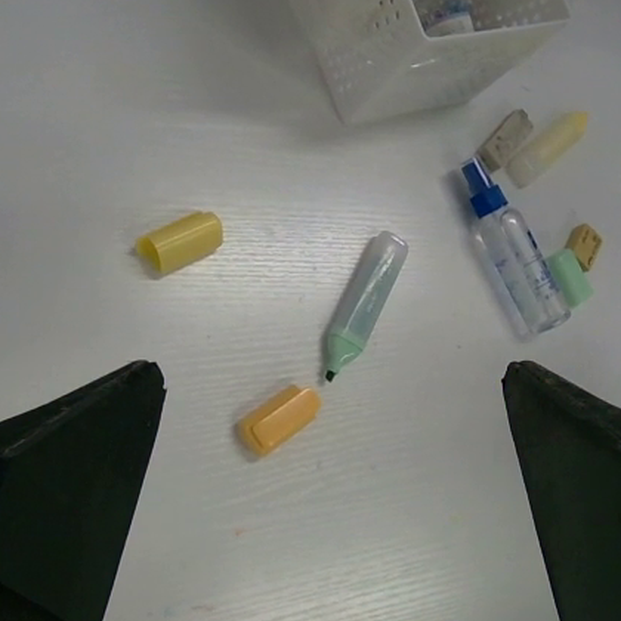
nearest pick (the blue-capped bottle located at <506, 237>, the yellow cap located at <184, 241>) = yellow cap
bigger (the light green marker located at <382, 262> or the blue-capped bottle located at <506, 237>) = blue-capped bottle
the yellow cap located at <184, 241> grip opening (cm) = 2.2
